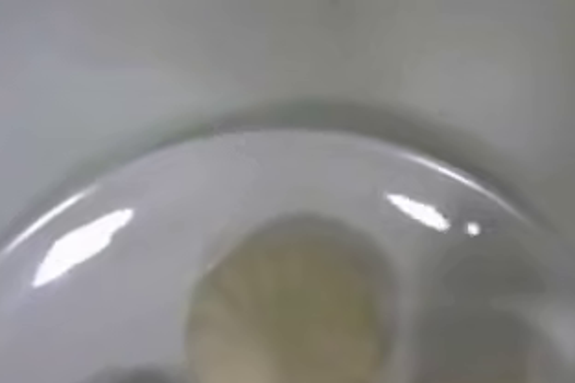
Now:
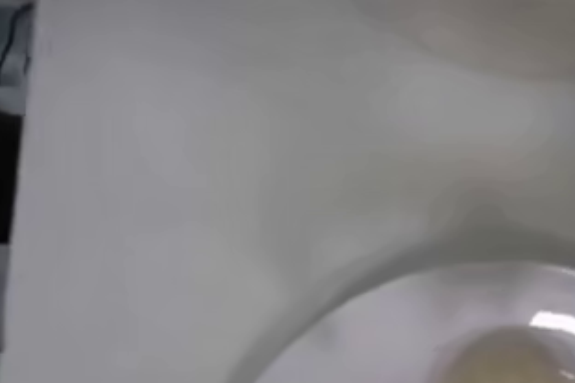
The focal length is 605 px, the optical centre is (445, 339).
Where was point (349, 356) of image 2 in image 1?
[86, 258]
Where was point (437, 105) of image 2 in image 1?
out of view
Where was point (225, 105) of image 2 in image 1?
out of view
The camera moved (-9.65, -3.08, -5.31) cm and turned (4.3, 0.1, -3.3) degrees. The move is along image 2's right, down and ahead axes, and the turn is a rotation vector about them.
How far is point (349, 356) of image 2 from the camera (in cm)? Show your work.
Same point in image 1: (86, 258)
Lens distortion: small
Corrected for the turn = (86, 258) rotated by (-4.3, -0.1, 3.3) degrees = (92, 283)
Disparity in x = 92 - 349 = -257 px
Pixels from centre = 92 - 445 = -353 px
Depth = (focal length * move right - pixels from centre * move ahead) / disparity = (605 * (-9.65) - (-353) * (-5.31)) / (-257) = (-5838.25 - 1874.43) / (-257) = -7712.68 / (-257) = 30.0 cm
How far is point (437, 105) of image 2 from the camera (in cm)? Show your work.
Same point in image 1: out of view, so can't triangulate
Depth ~ 33.1 cm
